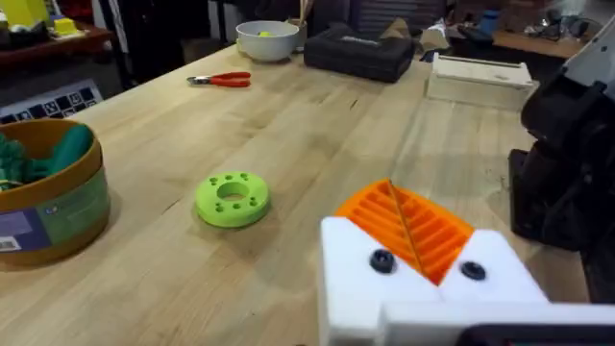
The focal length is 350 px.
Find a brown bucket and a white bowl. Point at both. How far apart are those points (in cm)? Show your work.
Brown bucket: at (54, 210), depth ≈ 31.9 cm
White bowl: at (267, 48), depth ≈ 81.6 cm
Gap in the image plane ≈ 35.9 cm
Depth gap = 81.6 − 31.9 = 49.7 cm
Distance = √(gap in the image plane² + depth gap²) = √(35.9² + 49.7²) = 61.3 cm
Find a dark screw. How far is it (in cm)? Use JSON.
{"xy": [382, 259], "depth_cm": 11.2}
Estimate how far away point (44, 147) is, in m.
0.396
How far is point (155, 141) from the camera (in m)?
0.548
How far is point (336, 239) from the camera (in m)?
0.123
